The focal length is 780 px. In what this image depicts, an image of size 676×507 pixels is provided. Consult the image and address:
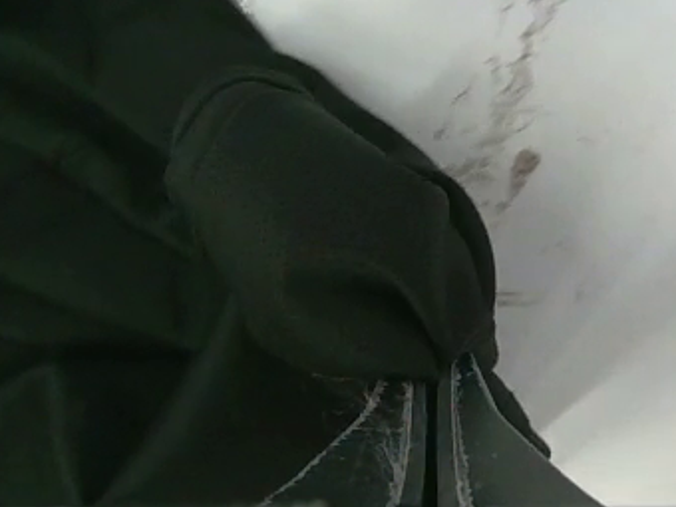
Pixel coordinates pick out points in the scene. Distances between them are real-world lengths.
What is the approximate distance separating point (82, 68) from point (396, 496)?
0.618 ft

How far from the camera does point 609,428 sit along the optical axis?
0.23 m

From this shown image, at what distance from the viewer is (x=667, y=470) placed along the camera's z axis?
233 millimetres

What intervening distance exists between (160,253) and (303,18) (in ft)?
0.26

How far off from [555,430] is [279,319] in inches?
5.27

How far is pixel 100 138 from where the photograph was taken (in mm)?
236

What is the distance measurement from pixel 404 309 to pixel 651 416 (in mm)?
138

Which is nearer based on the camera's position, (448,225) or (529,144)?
(448,225)

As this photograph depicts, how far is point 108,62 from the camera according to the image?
23.1 centimetres

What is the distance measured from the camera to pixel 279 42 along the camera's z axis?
0.23 metres

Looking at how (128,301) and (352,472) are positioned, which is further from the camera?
(128,301)

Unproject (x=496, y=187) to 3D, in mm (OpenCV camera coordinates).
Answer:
(47, -20, 228)

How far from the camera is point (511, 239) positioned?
0.754 feet

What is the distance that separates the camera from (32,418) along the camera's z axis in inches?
8.68

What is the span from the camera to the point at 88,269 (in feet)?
0.76

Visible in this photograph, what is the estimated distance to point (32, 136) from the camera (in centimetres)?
23.7

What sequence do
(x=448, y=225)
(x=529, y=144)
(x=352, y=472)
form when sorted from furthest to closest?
(x=529, y=144) → (x=448, y=225) → (x=352, y=472)

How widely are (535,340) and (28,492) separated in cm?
14.8

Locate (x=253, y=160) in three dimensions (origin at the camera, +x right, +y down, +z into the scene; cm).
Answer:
(-1.5, -1.7, 14.6)

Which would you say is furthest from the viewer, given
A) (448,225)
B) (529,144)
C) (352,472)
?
(529,144)

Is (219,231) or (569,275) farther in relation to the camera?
(569,275)

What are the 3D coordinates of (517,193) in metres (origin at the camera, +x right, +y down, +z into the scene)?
(0.054, -0.018, 0.227)

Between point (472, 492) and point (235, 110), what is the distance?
0.10 m
